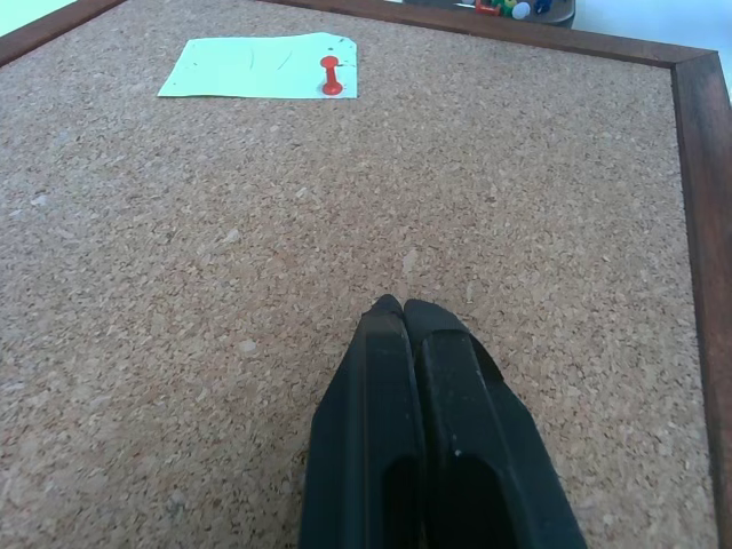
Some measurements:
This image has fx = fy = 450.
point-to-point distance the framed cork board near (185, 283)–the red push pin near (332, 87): 4.0 in
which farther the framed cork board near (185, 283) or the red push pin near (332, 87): The red push pin
